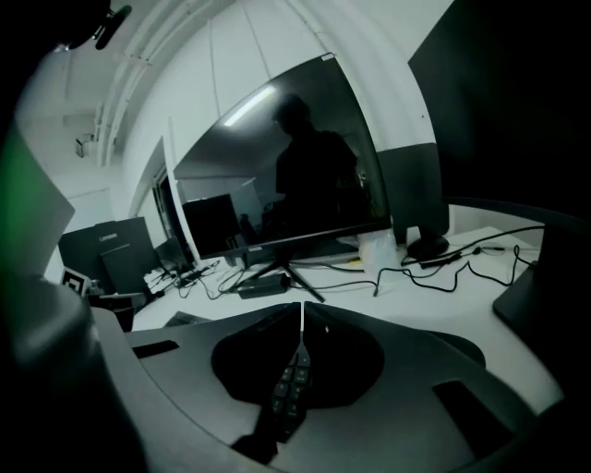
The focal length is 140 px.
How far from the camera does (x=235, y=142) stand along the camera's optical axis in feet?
0.902

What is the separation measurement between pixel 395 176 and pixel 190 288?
2.666ft

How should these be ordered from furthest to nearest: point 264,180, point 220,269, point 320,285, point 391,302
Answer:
point 220,269 → point 320,285 → point 264,180 → point 391,302

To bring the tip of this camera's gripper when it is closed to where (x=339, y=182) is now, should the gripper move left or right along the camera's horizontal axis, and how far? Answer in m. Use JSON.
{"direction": "right", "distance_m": 0.074}

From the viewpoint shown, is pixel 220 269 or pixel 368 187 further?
pixel 220 269

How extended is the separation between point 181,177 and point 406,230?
72.3cm

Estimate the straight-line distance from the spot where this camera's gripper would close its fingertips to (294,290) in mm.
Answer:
224

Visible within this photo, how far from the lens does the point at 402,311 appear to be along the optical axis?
170 millimetres

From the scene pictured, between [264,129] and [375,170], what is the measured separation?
0.231 m

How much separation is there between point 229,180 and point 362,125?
312mm

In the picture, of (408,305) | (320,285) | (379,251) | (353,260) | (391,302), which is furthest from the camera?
(353,260)

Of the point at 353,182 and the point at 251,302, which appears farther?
the point at 251,302

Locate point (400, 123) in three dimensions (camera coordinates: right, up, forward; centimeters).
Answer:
(30.9, 35.1, 31.1)

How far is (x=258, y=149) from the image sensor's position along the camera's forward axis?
0.861 feet

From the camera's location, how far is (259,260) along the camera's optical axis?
490 mm

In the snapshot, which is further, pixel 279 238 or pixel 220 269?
pixel 220 269

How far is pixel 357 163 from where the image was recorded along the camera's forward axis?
0.696 ft

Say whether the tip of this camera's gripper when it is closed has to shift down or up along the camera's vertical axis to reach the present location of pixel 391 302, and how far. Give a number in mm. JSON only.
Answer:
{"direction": "down", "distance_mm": 59}

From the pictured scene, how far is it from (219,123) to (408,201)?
0.515 metres

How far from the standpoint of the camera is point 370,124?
13.26 inches

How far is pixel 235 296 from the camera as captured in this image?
1.175 ft

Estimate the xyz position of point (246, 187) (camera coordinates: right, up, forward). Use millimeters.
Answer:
(-128, 110, 303)

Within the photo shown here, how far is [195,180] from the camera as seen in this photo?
0.360 meters

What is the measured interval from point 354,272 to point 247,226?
282mm

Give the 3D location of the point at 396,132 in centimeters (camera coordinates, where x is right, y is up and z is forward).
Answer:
(29.5, 31.9, 32.5)

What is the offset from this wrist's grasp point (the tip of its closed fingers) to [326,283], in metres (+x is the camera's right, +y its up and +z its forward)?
(0.064, -0.057, 0.200)

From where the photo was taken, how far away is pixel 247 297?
32.8 cm
